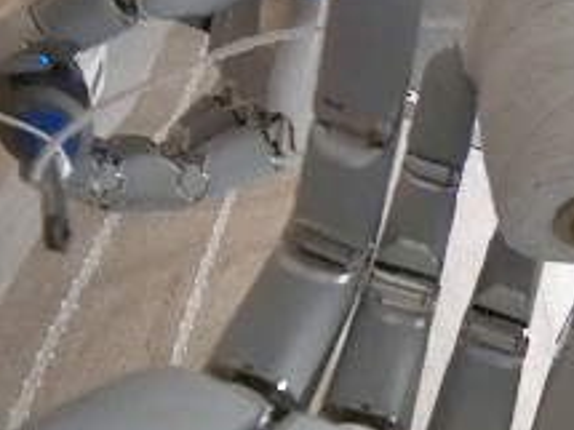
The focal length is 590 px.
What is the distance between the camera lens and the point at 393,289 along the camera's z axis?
0.117 m

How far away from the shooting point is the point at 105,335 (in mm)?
684

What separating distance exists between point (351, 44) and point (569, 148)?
44 millimetres

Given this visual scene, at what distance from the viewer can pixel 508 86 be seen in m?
0.114

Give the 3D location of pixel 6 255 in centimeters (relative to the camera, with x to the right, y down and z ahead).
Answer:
(-26.2, 4.5, 73.0)

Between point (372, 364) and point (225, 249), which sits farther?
point (225, 249)

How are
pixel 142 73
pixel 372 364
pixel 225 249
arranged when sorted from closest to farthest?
pixel 372 364, pixel 225 249, pixel 142 73

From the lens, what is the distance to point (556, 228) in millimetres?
113

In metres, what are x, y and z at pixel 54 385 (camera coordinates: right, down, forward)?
(-0.200, 0.150, 0.635)

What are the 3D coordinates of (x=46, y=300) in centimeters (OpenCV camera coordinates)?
(-22.2, 8.5, 70.0)

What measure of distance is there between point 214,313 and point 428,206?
2.049 ft

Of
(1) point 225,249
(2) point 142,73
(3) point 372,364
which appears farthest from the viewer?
(2) point 142,73

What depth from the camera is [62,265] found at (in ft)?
2.407

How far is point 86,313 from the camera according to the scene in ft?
2.293

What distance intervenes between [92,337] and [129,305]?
4.9cm

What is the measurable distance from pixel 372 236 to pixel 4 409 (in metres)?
0.576

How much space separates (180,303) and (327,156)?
63.1 centimetres

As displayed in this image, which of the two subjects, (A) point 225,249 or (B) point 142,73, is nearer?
(A) point 225,249

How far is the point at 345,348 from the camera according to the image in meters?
0.112

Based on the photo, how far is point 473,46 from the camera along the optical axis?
0.418ft

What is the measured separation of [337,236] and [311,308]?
14 mm

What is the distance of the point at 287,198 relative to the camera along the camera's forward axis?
89.0cm
